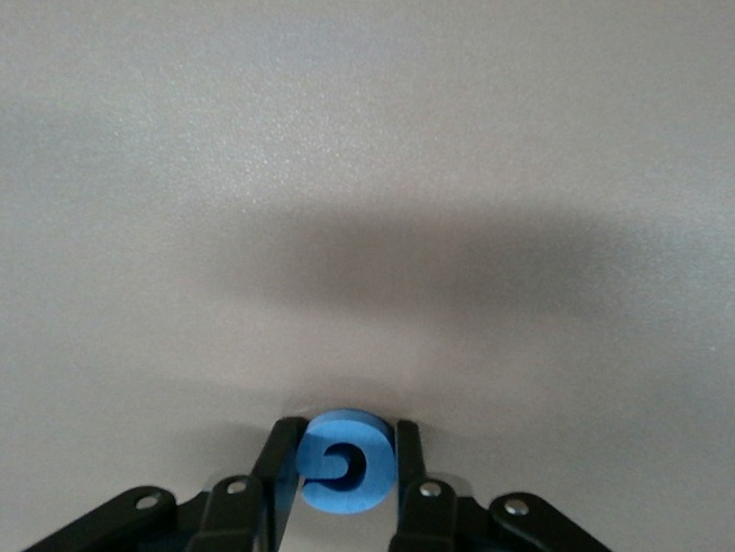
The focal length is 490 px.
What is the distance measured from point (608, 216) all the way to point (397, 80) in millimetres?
75

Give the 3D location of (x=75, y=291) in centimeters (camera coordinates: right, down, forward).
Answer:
(-9.3, 0.5, 15.7)

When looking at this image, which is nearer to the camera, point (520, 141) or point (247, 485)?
point (247, 485)

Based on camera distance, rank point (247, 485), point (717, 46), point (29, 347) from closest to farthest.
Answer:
point (247, 485)
point (717, 46)
point (29, 347)

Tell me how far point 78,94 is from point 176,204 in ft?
0.142

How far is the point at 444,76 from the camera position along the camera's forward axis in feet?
0.471

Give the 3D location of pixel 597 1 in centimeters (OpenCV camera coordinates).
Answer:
(6.6, -7.8, 13.9)

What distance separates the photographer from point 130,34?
14.6cm

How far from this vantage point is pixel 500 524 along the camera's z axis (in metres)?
0.104

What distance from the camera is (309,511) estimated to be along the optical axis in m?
0.164

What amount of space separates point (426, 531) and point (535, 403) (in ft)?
0.237

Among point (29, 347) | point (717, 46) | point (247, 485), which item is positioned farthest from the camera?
point (29, 347)

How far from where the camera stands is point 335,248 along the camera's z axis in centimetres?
15.2

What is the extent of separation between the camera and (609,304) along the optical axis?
150mm

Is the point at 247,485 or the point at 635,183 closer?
the point at 247,485

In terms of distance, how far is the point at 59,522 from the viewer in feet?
0.552

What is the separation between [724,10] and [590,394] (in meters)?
0.118

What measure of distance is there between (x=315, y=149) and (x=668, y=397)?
13.4cm

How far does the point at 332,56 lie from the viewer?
0.473ft

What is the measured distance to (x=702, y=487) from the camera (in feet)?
0.512

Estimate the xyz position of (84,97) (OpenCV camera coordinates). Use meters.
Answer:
(-0.085, -0.054, 0.149)

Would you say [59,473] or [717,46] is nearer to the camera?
[717,46]
